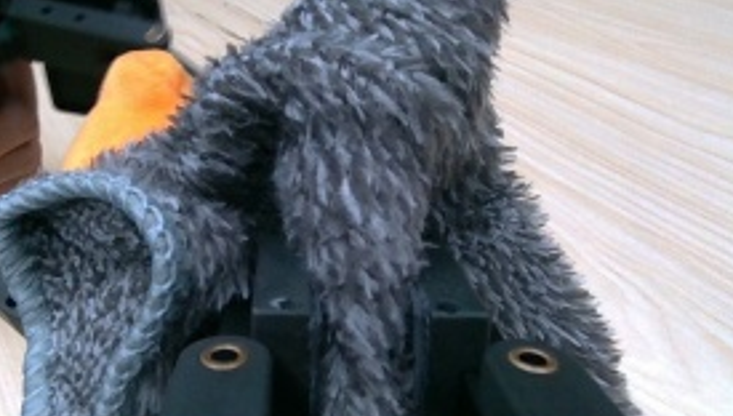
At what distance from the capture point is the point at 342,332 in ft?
0.248

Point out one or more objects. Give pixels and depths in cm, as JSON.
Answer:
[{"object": "grey cloth", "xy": [363, 169], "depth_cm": 8.0}]

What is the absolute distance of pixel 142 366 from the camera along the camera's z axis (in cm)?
7.9

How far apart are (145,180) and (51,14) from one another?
0.382ft

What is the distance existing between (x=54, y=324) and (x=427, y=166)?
65 millimetres

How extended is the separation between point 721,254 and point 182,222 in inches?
9.66

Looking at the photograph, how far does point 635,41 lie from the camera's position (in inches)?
14.85

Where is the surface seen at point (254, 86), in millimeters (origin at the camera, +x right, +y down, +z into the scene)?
(-16, -18, 83)

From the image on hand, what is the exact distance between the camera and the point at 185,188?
0.278 ft

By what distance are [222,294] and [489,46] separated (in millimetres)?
53

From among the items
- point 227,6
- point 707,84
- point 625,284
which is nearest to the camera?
point 625,284

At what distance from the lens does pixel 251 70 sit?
84mm

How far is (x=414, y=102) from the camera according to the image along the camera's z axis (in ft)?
0.266

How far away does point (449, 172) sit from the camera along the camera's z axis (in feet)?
0.303

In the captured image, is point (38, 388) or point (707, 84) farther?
point (707, 84)

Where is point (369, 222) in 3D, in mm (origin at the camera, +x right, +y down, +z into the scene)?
(0, 2, 79)

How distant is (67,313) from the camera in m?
0.089

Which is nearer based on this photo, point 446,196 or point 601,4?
point 446,196
